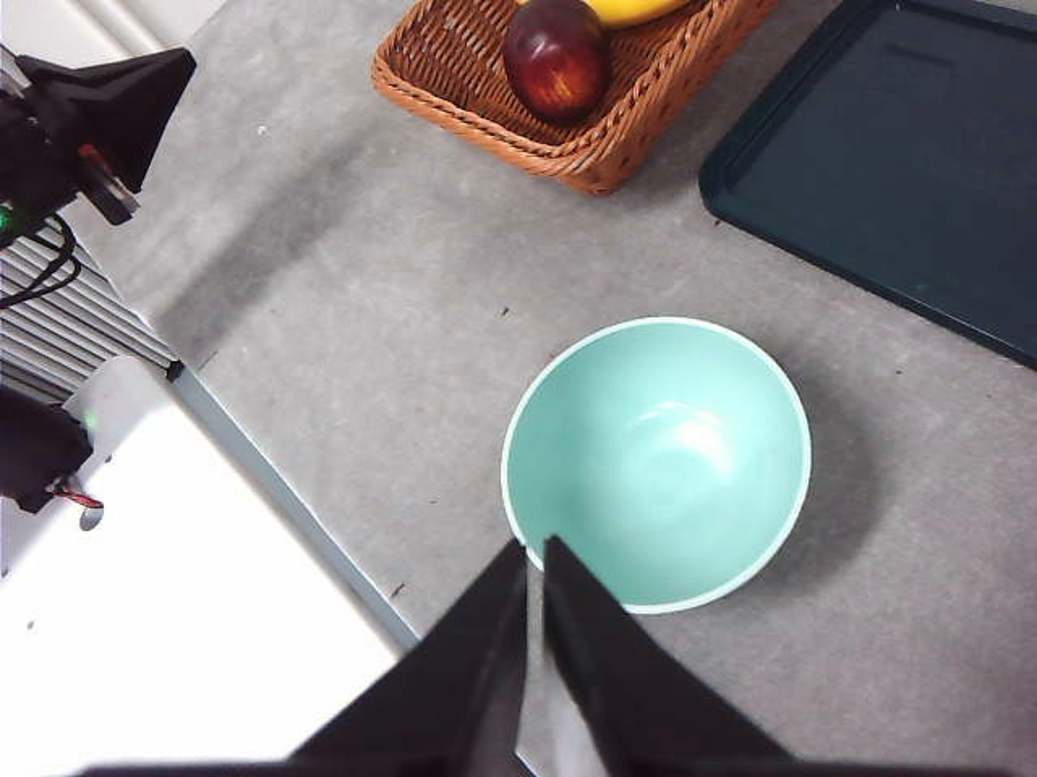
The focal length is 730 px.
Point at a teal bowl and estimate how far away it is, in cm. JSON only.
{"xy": [657, 444], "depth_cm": 33.7}
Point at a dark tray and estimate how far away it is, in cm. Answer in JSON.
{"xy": [880, 162], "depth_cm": 35.4}
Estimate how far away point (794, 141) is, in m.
0.38
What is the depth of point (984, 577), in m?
0.27
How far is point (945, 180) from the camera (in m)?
0.34
